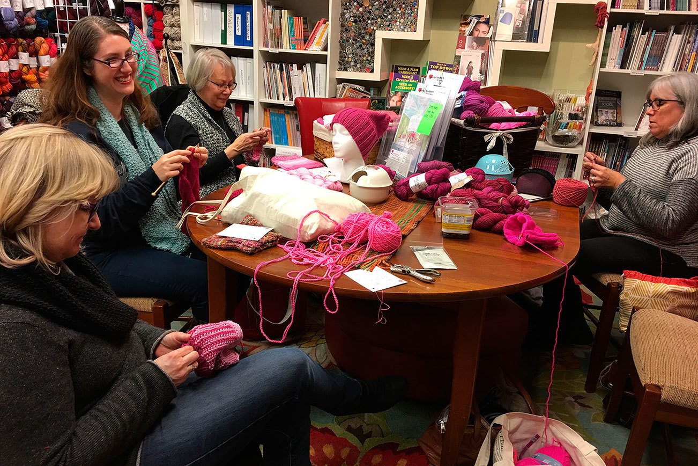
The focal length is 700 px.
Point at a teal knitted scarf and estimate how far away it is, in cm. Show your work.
Pixel: (136, 166)
Edges: (93, 87), (179, 254)
Size in the image = sqrt((179 - 93)^2 + (254 - 87)^2) = 188 px
True size ≈ 64.7 cm
Distance = focal length * true size / size in the image = 700 * 64.7 / 188 = 240.9 cm
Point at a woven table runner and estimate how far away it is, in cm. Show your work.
Pixel: (400, 217)
Edges: (341, 264), (423, 199)
Size in the image = sqrt((423 - 341)^2 + (264 - 199)^2) = 105 px
True size ≈ 35.1 cm
Distance = focal length * true size / size in the image = 700 * 35.1 / 105 = 234.0 cm
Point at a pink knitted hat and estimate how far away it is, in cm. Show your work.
Pixel: (363, 126)
Edges: (337, 113), (381, 136)
Size in the image = sqrt((381 - 337)^2 + (136 - 113)^2) = 50 px
True size ≈ 18.4 cm
Distance = focal length * true size / size in the image = 700 * 18.4 / 50 = 257.6 cm
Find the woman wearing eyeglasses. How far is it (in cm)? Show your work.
Pixel: (138, 162)
Edges: (81, 20), (200, 320)
Size in the image = sqrt((200 - 81)^2 + (320 - 20)^2) = 323 px
True size ≈ 107.2 cm
Distance = focal length * true size / size in the image = 700 * 107.2 / 323 = 232.3 cm
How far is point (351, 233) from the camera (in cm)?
200.4
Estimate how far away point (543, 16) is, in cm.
373.4
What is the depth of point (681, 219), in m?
2.339
